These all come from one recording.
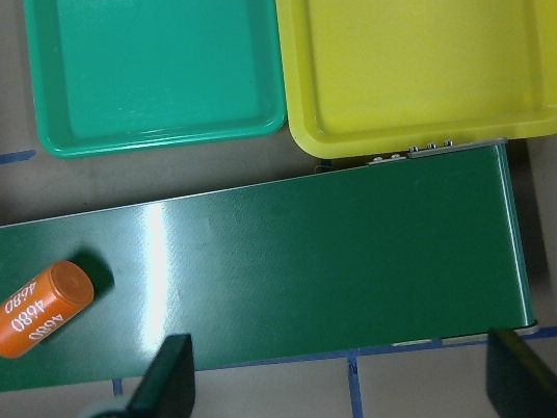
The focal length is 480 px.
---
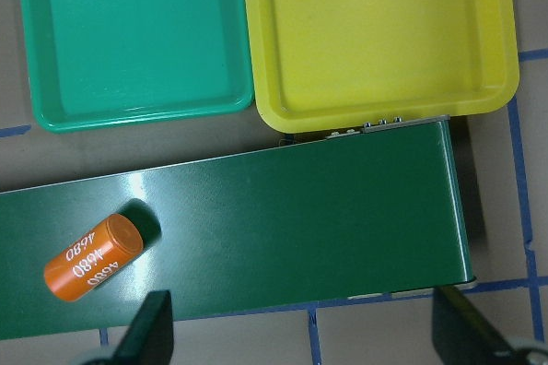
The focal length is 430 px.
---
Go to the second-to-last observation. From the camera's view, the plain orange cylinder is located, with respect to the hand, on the left.
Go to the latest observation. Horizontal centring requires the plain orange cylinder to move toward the right.
